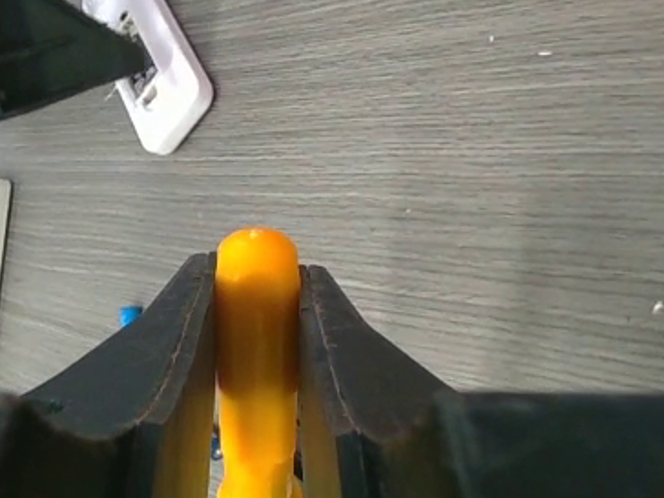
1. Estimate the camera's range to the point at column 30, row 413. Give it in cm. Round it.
4 cm
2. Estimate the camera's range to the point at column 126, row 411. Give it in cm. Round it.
7 cm
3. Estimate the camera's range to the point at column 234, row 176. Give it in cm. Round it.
34 cm
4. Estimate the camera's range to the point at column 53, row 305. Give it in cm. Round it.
43 cm
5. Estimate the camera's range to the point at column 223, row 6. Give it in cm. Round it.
35 cm
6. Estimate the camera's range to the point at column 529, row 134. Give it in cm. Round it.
25 cm
